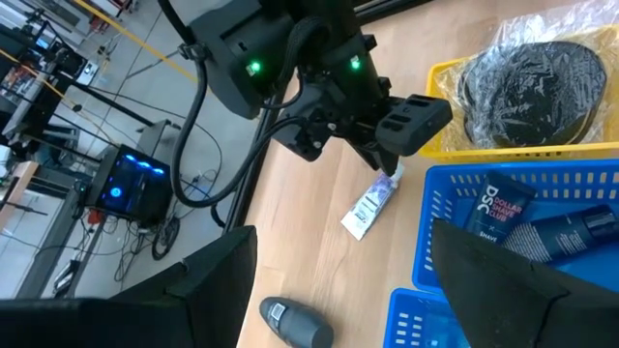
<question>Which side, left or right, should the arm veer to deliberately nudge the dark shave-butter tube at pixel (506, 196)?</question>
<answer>right</answer>
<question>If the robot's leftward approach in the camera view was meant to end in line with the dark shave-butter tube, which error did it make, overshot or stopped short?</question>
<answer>overshot</answer>
